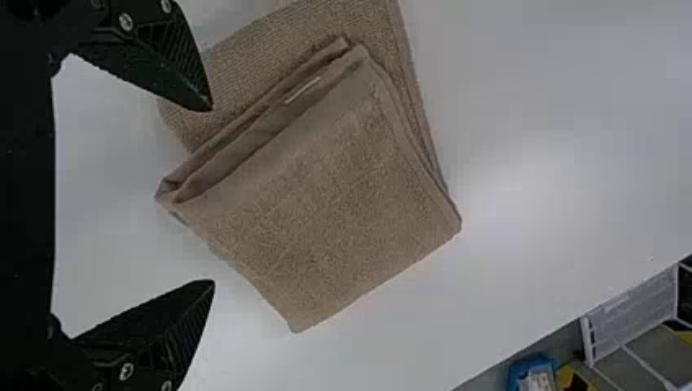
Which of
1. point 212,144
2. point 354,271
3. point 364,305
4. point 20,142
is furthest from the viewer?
point 364,305

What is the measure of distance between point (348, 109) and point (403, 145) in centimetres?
5.6

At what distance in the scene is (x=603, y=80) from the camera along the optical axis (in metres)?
0.333

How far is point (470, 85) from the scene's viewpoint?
299mm

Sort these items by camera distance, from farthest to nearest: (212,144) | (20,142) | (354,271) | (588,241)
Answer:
(588,241), (354,271), (212,144), (20,142)

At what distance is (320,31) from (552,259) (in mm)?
349

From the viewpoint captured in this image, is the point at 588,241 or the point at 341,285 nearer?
the point at 341,285

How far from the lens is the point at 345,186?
0.905 ft

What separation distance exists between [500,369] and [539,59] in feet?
6.170

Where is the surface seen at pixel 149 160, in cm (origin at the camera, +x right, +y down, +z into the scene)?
(-14.4, -2.4, 25.2)

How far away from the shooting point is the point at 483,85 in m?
0.302

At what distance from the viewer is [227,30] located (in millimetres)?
236

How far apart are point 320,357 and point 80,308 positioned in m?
0.214

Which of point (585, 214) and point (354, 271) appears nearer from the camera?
point (354, 271)

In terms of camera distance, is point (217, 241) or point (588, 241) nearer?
point (217, 241)

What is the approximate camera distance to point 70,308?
274mm

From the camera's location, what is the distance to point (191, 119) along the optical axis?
24.1 cm

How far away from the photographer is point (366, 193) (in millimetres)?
284

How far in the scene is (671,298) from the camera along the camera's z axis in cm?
180.2

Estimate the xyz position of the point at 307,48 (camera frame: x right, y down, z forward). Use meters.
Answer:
(-0.030, -0.101, 0.243)

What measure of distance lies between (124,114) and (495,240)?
344 millimetres

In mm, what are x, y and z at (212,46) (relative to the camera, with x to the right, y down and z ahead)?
(-92, -98, 233)

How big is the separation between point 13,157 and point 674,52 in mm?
493
